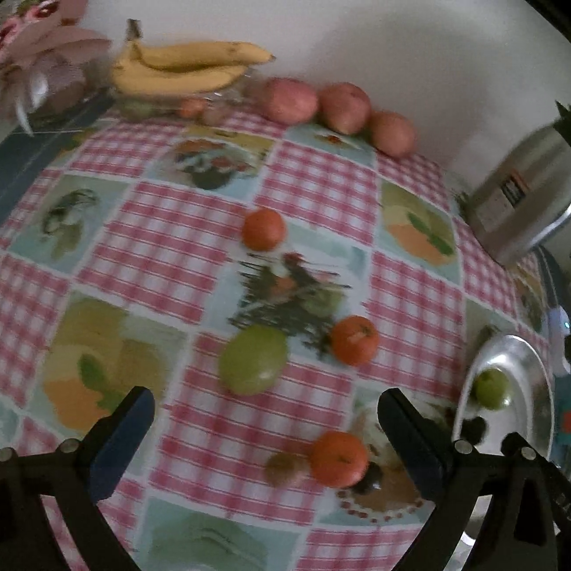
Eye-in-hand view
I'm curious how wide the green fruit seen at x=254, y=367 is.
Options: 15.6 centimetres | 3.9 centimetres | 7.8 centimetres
3.9 centimetres
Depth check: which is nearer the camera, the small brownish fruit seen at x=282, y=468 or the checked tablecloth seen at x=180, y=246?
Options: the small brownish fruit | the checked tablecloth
the small brownish fruit
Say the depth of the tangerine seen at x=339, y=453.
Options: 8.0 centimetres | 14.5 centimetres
14.5 centimetres
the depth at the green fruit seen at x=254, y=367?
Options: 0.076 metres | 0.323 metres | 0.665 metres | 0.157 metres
0.157 metres
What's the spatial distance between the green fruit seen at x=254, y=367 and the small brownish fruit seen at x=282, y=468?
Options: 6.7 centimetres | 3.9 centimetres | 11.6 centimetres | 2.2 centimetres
6.7 centimetres
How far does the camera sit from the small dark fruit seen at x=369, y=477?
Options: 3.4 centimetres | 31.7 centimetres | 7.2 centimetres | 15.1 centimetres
15.1 centimetres
